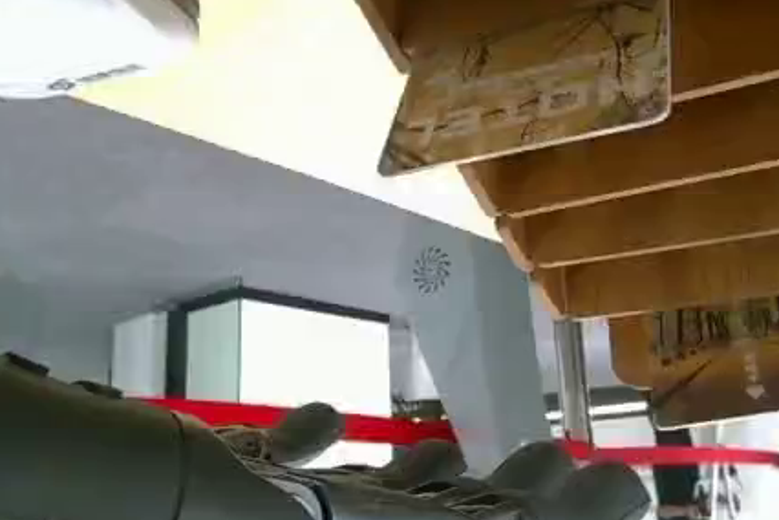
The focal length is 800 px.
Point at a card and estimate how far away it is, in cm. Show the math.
Pixel: (554, 83)
Edges: (398, 113), (667, 53)
Size in pixels = √((667 − 398)² + (113 − 53)²) = 276 px
Actual size ≈ 5.4 cm
Distance from the camera = focal length × actual size ÷ size in pixels = 800 × 5.4 ÷ 276 = 15.7 cm
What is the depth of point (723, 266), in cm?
23.0
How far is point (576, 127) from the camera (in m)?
0.136
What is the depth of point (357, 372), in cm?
406.8
